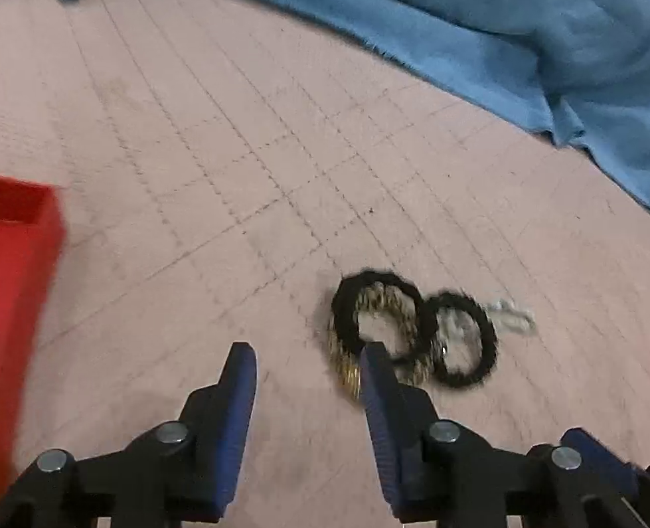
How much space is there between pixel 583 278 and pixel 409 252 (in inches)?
7.27

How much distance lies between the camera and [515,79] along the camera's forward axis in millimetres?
390

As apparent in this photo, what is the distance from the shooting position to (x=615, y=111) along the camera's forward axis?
1.380ft

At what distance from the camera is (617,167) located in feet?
1.419

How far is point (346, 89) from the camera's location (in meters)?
0.298

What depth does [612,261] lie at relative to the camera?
33.3 centimetres

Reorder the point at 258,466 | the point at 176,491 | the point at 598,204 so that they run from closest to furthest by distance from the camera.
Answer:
1. the point at 176,491
2. the point at 258,466
3. the point at 598,204

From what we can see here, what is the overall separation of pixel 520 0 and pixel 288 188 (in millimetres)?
326

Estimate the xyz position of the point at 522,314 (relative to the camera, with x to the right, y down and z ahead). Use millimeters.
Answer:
(135, 35, 255)

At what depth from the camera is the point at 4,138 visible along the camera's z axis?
0.177m

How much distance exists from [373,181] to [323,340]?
0.114m

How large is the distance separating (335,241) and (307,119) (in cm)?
9.4

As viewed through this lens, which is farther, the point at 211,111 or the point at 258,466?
the point at 211,111

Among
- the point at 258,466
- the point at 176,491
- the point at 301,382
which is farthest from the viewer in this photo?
the point at 301,382

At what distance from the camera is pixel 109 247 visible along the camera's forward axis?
17.8cm

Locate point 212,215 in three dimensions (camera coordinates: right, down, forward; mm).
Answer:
(-59, -25, 207)

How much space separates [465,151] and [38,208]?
0.303 m

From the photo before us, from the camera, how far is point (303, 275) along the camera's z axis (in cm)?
21.1

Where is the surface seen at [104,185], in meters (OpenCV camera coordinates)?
(-0.117, -0.041, 0.191)

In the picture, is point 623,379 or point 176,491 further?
point 623,379

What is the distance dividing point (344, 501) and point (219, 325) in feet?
0.333

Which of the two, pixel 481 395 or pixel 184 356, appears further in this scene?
pixel 481 395

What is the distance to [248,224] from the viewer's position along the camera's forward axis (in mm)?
213
